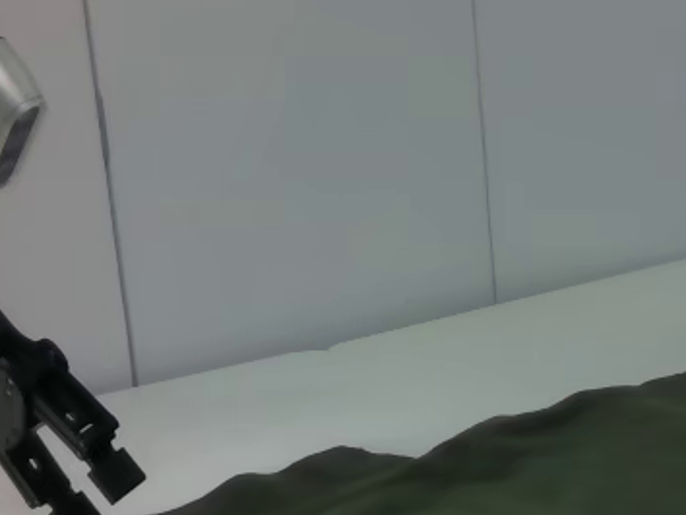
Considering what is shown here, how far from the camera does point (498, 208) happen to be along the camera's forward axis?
45.78 inches

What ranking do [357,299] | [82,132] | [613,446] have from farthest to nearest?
[357,299] > [82,132] > [613,446]

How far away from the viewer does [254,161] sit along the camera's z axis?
1.01 metres

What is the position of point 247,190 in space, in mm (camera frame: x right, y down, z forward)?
(-81, -57, 1005)

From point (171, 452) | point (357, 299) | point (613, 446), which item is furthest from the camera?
point (357, 299)

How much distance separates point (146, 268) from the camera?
37.65 inches

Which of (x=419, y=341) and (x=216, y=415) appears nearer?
(x=216, y=415)

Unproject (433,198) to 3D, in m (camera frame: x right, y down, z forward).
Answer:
(0.086, -0.056, 1.115)

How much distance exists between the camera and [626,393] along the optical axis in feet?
2.38

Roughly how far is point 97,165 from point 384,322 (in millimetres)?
308

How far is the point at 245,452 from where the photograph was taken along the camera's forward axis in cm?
71.2

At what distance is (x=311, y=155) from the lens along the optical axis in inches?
40.90

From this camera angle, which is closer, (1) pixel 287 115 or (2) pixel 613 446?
(2) pixel 613 446

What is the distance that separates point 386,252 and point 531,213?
0.607 feet

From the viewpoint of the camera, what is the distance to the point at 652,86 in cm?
126.2

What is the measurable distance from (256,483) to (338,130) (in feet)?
1.68

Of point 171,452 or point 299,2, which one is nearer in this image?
point 171,452

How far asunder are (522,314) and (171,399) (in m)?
0.36

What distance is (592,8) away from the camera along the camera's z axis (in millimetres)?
1210

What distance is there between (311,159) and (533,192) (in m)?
0.27

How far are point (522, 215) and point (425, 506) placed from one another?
65.2 centimetres

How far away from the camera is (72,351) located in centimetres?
92.5

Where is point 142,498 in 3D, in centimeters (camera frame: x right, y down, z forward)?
(-10.8, 13.1, 64.5)
